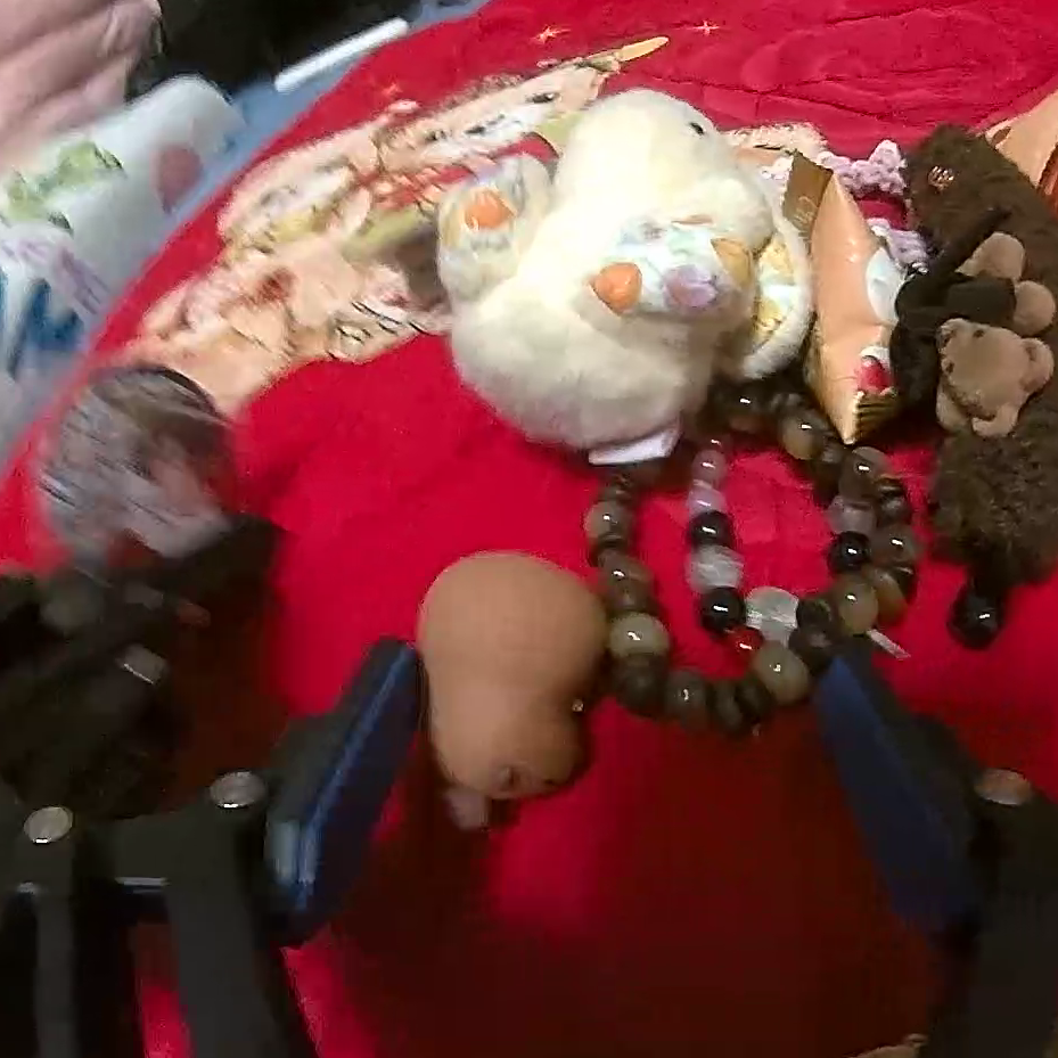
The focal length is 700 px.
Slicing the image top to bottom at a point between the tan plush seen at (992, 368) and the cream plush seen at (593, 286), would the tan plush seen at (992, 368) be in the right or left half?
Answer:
right
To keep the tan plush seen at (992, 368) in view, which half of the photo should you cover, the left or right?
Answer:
left
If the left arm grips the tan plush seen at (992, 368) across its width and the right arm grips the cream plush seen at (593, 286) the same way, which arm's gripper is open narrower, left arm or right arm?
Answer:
left arm
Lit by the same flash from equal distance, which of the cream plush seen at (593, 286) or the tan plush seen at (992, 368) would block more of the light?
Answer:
the cream plush
